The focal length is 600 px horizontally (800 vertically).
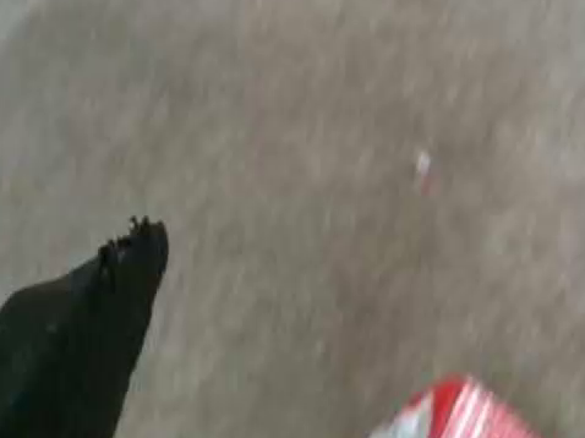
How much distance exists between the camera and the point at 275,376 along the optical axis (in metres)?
0.262

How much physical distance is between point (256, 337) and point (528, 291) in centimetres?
12.1

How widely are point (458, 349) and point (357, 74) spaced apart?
0.453 feet

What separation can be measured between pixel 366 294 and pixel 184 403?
0.087m

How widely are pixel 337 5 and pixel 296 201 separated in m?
0.112

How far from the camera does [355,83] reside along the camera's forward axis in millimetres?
331

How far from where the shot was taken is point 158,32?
388mm

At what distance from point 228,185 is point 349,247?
73mm

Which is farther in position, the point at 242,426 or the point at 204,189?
the point at 204,189

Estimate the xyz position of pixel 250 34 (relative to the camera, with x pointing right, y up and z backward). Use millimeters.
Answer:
(-24, 82, -368)

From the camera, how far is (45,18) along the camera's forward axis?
41.8 centimetres

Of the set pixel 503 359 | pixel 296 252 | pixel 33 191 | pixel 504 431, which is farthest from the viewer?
pixel 33 191

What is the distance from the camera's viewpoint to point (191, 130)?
0.342 m

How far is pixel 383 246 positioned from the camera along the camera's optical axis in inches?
10.97

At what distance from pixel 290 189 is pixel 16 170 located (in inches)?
6.36

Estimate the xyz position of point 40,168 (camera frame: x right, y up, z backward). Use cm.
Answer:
(-13.9, 2.1, -35.4)

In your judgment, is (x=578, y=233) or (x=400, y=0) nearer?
(x=578, y=233)

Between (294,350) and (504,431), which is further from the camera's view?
(294,350)

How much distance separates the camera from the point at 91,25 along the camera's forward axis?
40.6 centimetres

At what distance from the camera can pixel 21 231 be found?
335mm

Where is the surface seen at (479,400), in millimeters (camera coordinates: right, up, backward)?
(65, -47, -200)

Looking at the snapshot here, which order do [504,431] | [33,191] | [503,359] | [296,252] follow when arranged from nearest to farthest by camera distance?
[504,431] < [503,359] < [296,252] < [33,191]

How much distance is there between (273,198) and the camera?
1.007 feet
